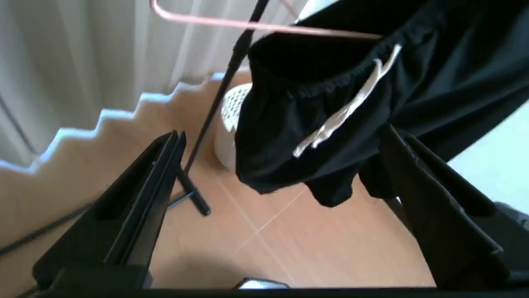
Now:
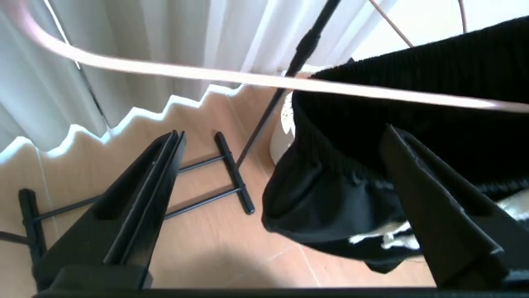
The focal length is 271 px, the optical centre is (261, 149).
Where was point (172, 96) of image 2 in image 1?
[103, 110]
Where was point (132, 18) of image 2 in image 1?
[52, 33]
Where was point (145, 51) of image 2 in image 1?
[71, 67]
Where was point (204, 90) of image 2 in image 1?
[137, 100]
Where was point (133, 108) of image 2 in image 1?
[60, 129]
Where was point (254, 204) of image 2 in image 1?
[209, 205]
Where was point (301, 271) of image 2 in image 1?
[264, 258]
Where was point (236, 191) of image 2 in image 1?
[189, 196]
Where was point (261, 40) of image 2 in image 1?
[191, 46]
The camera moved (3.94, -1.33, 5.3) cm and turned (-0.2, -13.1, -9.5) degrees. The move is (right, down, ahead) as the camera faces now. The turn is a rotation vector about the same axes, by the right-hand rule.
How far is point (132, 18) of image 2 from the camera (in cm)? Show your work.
Same point in image 1: (52, 33)
Lens distortion: small
With the camera's turn undone = (52, 33) rotated by (0.2, 13.1, 9.5) degrees = (155, 22)
Parallax in x = 155 - 132 = 23 px
Pixels from centre = 155 - 261 = -106 px
Depth = (focal length · move right - pixels from centre · move ahead) / parallax = (271 · 3.94 - (-106) · 5.3) / 23 = (1067.74 - (-561.8)) / 23 = 1629.54 / 23 = 70.8 cm
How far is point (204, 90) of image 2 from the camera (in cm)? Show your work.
Same point in image 1: (137, 100)
Lens distortion: small
With the camera's turn undone = (137, 100) rotated by (0.2, 13.1, 9.5) degrees = (215, 89)
Parallax in x = 215 - 204 = 11 px
Pixels from centre = 215 - 261 = -46 px
Depth = (focal length · move right - pixels from centre · move ahead) / parallax = (271 · 3.94 - (-46) · 5.3) / 11 = (1067.74 - (-243.8)) / 11 = 1311.54 / 11 = 119.2 cm
